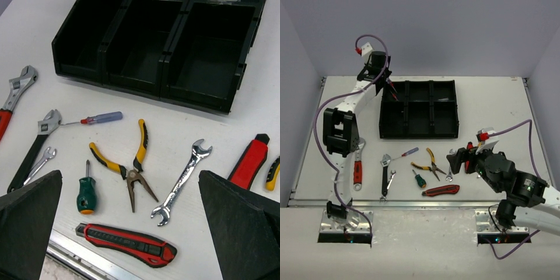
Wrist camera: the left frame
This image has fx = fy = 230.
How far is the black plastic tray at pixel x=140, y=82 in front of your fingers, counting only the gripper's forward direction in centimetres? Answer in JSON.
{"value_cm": 27.3}

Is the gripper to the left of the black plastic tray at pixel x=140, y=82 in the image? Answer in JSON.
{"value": true}

